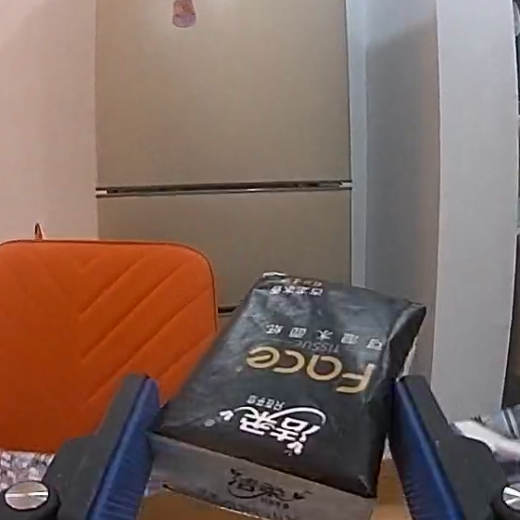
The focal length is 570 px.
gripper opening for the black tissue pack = 0.042 metres
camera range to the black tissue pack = 0.103 metres
